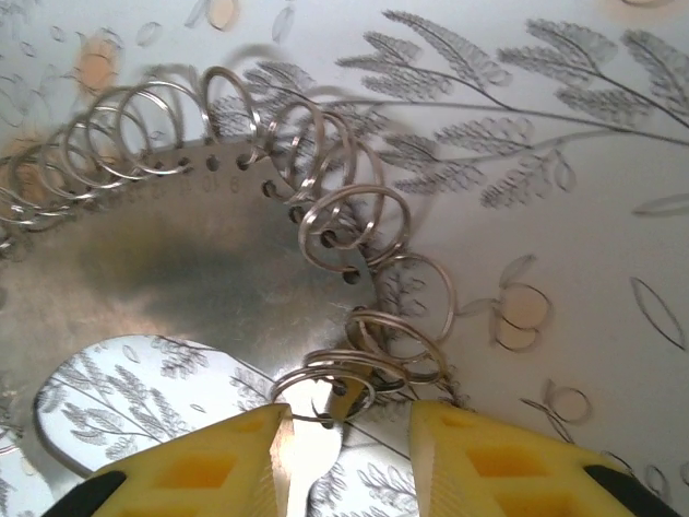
the silvery key near <316, 461> distance from lens: 4.2in
point <300, 318> depth estimate: 4.0in
farther item, point <562, 125> vs point <26, 192>: point <26, 192>
